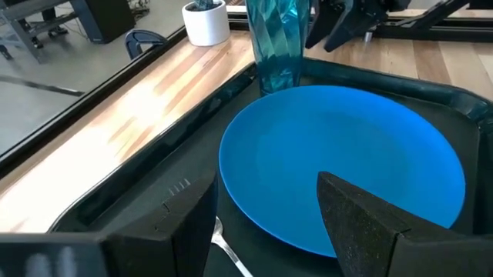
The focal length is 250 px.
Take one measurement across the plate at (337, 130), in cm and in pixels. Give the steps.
Actual span: about 23.0 cm
Edge pixels: (229, 193), (445, 138)
Span in the image = sqrt((445 - 229)^2 + (193 - 138)^2) = 223 px
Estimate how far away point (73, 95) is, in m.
2.25
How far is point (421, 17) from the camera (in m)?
0.47
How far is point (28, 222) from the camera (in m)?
0.27
